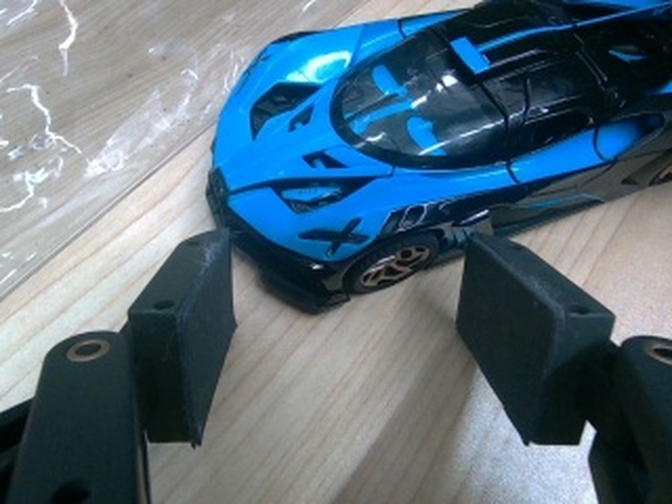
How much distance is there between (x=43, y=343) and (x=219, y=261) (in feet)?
0.171

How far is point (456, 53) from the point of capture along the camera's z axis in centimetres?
9.9

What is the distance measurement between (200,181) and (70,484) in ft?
0.305

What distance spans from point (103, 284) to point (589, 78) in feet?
0.390

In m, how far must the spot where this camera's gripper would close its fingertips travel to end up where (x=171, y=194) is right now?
0.053

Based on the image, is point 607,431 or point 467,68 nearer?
point 607,431

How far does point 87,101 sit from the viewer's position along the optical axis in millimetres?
136

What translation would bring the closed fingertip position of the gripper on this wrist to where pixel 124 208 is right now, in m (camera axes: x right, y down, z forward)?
(-0.059, -0.019, 0.005)

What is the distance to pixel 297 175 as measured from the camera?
0.093m

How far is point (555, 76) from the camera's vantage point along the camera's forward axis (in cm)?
9.8

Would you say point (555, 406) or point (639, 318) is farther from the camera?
point (639, 318)

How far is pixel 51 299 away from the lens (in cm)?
10.5

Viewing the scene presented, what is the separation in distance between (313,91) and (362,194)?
27 millimetres

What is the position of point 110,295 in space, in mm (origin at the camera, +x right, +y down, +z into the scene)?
(-55, 10, 107)

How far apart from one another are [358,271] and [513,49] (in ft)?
0.190

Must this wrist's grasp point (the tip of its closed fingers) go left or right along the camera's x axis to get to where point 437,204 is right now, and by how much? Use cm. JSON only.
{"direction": "right", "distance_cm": 1.7}

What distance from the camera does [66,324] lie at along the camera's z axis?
10.3 centimetres

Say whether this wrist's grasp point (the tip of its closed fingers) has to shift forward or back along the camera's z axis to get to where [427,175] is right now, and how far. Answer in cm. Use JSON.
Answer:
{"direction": "back", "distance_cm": 2.3}

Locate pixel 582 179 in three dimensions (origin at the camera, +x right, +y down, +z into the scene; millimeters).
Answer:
(52, -15, 99)

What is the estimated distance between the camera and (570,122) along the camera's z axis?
3.79 inches

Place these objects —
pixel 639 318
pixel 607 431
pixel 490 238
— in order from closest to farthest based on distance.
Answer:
pixel 607 431 < pixel 490 238 < pixel 639 318

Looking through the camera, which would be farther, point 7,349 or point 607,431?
point 7,349

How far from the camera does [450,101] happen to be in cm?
9.5

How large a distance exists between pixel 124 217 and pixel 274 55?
57mm

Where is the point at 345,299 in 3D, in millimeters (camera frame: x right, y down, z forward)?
(2, 11, 108)

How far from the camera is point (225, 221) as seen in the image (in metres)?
0.096

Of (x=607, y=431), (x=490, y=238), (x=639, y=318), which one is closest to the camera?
(x=607, y=431)
